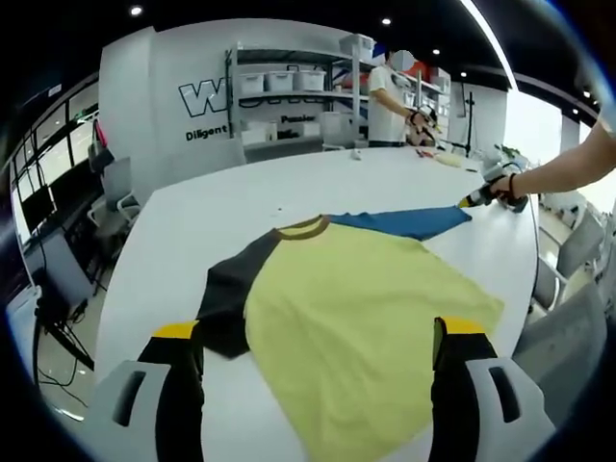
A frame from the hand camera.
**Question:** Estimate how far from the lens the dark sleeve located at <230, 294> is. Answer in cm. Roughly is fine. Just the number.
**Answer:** 28

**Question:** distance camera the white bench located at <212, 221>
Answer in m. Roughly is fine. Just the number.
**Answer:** 0.49

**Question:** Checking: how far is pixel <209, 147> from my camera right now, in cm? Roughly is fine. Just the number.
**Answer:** 95

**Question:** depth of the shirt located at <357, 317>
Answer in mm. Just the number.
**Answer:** 252

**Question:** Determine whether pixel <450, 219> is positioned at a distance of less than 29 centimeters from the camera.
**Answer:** no

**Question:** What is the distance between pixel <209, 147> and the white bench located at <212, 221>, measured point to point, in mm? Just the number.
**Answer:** 700

